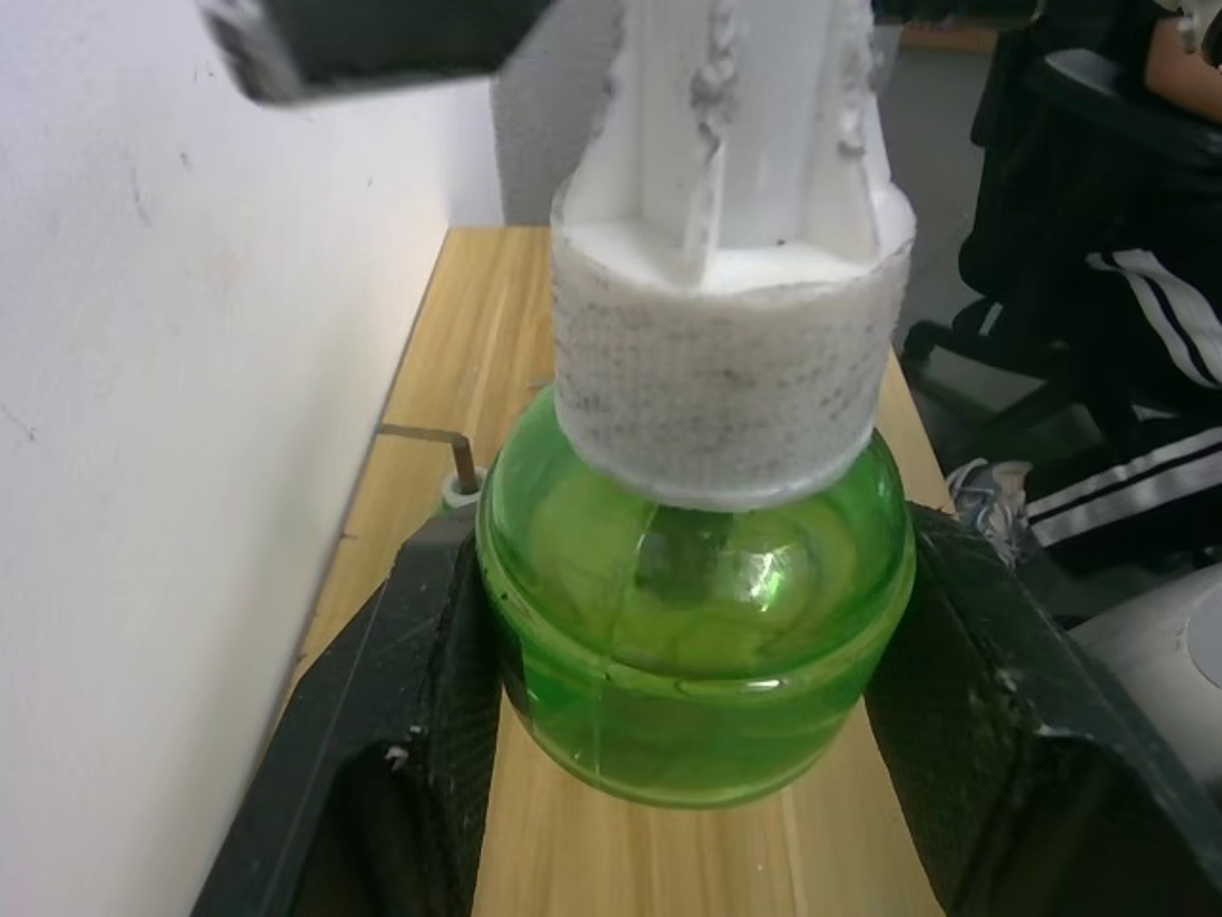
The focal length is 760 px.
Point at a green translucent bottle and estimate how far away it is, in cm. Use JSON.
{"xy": [690, 654], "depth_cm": 6.2}
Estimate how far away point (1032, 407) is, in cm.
94.6
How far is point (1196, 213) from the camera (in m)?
0.790
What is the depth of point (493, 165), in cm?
72.1
